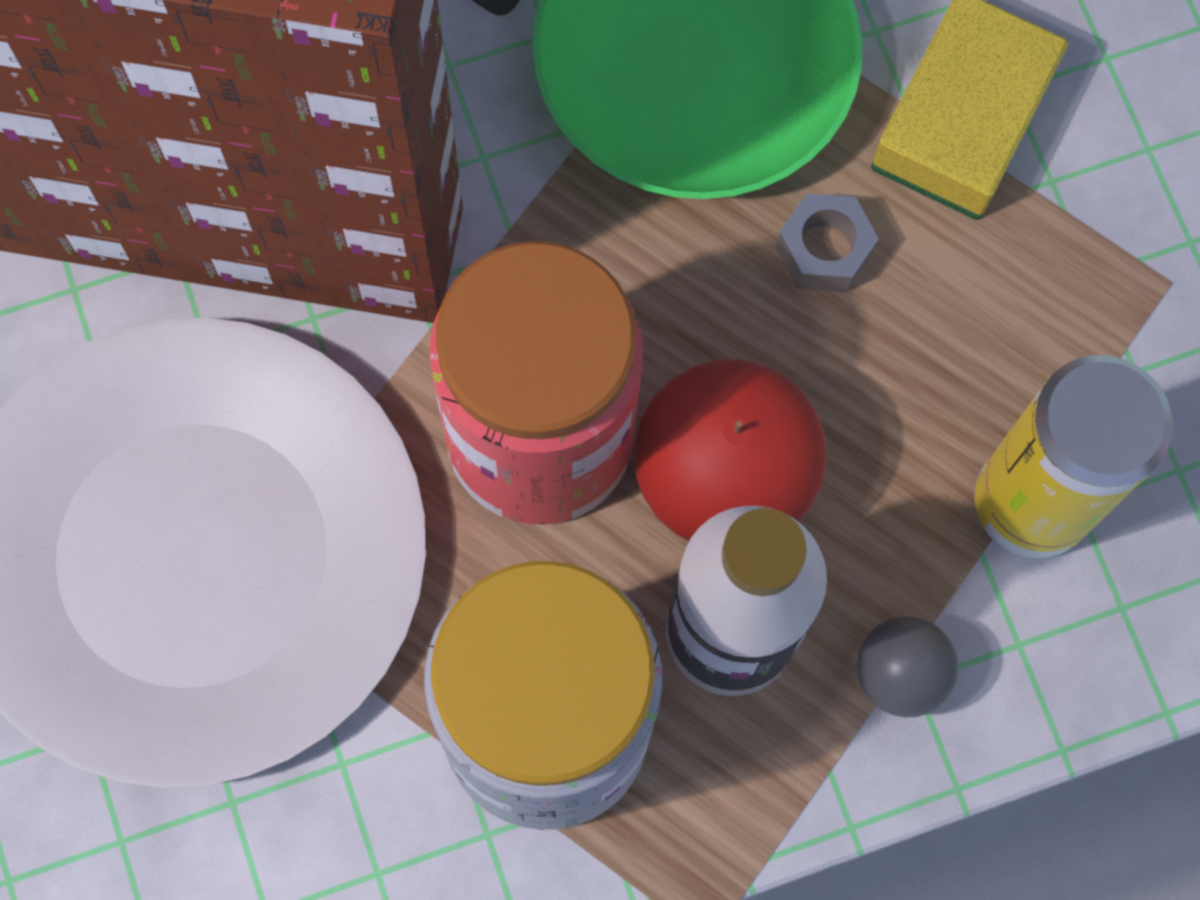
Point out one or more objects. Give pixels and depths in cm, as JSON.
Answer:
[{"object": "jar", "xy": [537, 380], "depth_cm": 80.2}]

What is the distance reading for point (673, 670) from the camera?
3.020 feet

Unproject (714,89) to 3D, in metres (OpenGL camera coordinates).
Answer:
(0.053, 0.168, -0.989)

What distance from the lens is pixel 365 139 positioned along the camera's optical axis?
0.77 m

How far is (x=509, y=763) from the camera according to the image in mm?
757

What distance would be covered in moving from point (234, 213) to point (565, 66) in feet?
0.63

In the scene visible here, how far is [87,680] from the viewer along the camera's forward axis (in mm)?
907

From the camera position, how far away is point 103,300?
962 mm

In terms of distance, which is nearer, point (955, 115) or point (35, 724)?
point (35, 724)

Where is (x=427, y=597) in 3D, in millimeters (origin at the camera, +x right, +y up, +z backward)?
(-75, -64, -927)

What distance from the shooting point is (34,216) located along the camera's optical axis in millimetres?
911

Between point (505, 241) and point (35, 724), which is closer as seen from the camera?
point (35, 724)

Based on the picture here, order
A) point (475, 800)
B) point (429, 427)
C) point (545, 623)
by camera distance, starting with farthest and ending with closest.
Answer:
point (429, 427) → point (475, 800) → point (545, 623)

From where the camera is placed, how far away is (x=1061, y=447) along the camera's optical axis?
0.81 metres

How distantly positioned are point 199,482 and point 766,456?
0.25 meters

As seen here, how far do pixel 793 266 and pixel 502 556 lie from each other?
0.18m

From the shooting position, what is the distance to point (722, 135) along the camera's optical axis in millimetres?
983

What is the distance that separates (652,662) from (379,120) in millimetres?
217
